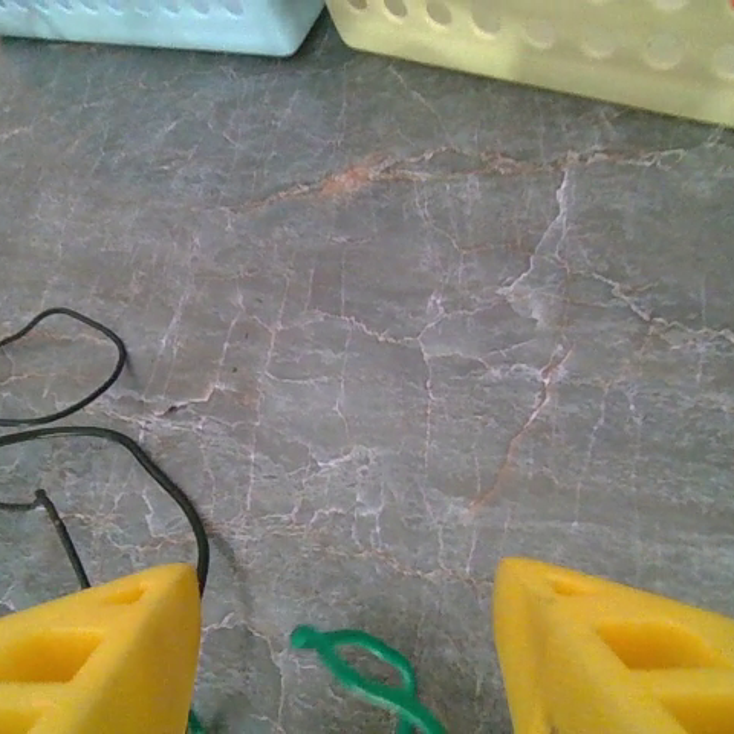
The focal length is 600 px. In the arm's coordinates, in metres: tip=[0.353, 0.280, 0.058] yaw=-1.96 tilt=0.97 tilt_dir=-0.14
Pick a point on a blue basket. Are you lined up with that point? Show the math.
Blue basket: at (234, 26)
Going straight down, the gripper lands at: (403, 606)
Error right in the picture ≈ -0.043 m
Error up in the picture ≈ 0.179 m
Picture right, in the arm's axes = (cos(yaw), sin(yaw)) = (cos(-1.96), sin(-1.96)) = (-0.379, -0.925)
Picture up, in the arm's axes = (-sin(yaw), cos(yaw)) = (0.925, -0.379)
Move = error right × picture right + error up × picture up = -0.043 × (-0.379, -0.925) + 0.179 × (0.925, -0.379) = (0.182, -0.028) m
Goal = tip + move = (0.353, 0.280) + (0.182, -0.028) = (0.535, 0.252) m
Distance to move = √(0.182² + (-0.028)²) = 0.184 m
Lined up (within 0.02 m)? 0.184 ≥ 0.02, so no
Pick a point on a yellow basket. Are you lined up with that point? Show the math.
Yellow basket: at (724, 61)
Going straight down, the gripper lands at: (403, 606)
Error right in the picture ≈ 0.082 m
Error up in the picture ≈ 0.103 m
Picture right, in the arm's axes = (cos(yaw), sin(yaw)) = (cos(-1.96), sin(-1.96)) = (-0.379, -0.925)
Picture up, in the arm's axes = (-sin(yaw), cos(yaw)) = (0.925, -0.379)
Move = error right × picture right + error up × picture up = 0.082 × (-0.379, -0.925) + 0.103 × (0.925, -0.379) = (0.064, -0.115) m
Goal = tip + move = (0.353, 0.280) + (0.064, -0.115) = (0.417, 0.165) m
Distance to move = √(0.064² + (-0.115)²) = 0.132 m
Lined up (within 0.02 m)? 0.132 ≥ 0.02, so no
